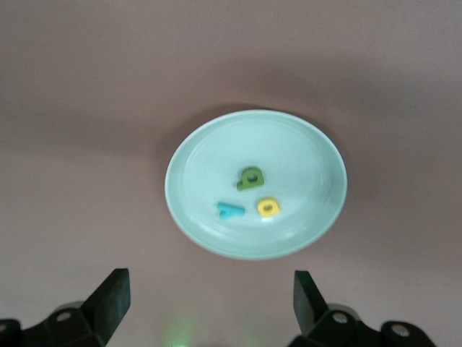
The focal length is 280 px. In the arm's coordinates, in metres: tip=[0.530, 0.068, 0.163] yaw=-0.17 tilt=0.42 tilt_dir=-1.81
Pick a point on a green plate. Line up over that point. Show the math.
Green plate: pixel (209, 152)
Spot straight below the gripper: (225, 154)
Gap right in the image ≈ -0.016 m
Gap up in the image ≈ 0.003 m
Image right, in the arm's axes = (cos(yaw), sin(yaw)) = (cos(-0.17), sin(-0.17)) = (0.986, -0.169)
Image up, in the arm's axes = (-sin(yaw), cos(yaw)) = (0.169, 0.986)
Move = gap right × image right + gap up × image up = -0.016 × (0.986, -0.169) + 0.003 × (0.169, 0.986) = (-0.015, 0.006) m
New position = tip + move = (0.530, 0.068) + (-0.015, 0.006) = (0.515, 0.074) m
Distance to move = √((-0.015)² + 0.006²) = 0.016 m
Lined up before the move (within 0.02 m)? 0.016 < 0.02, so yes
